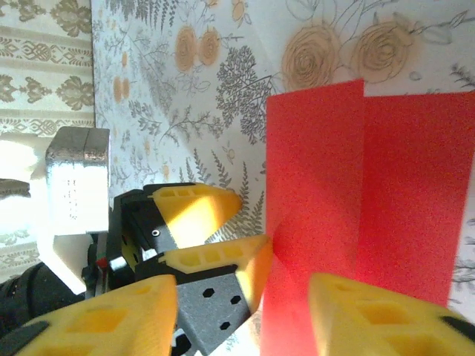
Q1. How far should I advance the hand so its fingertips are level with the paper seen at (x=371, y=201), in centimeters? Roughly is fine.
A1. 5 centimeters

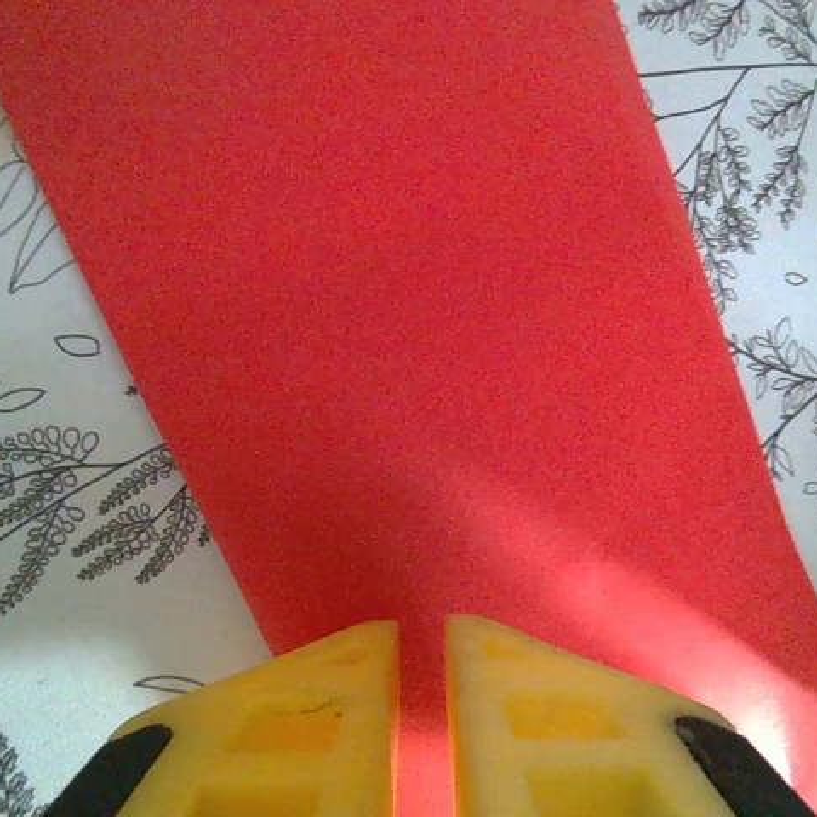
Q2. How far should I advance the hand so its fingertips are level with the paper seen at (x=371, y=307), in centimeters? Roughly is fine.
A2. 3 centimeters

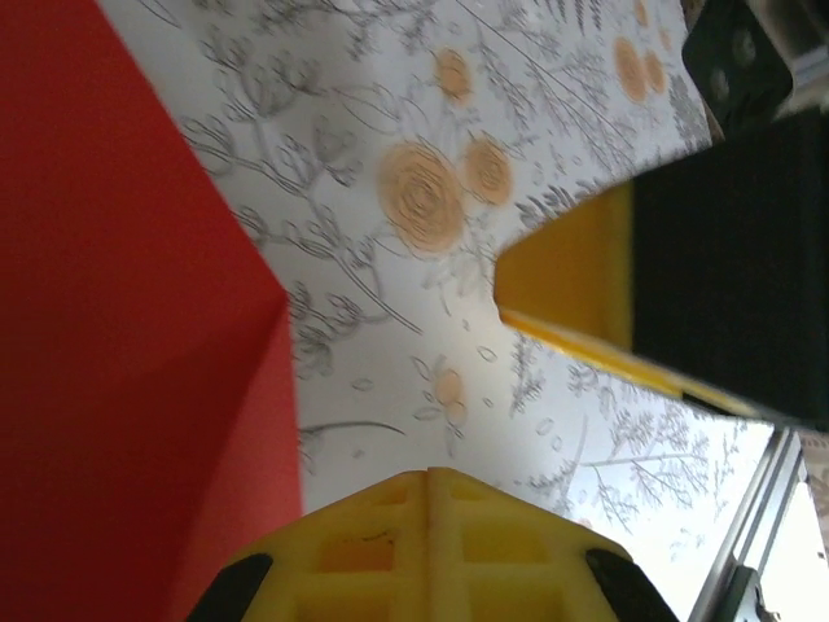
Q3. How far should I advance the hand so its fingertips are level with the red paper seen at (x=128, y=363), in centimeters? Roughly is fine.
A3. 2 centimeters

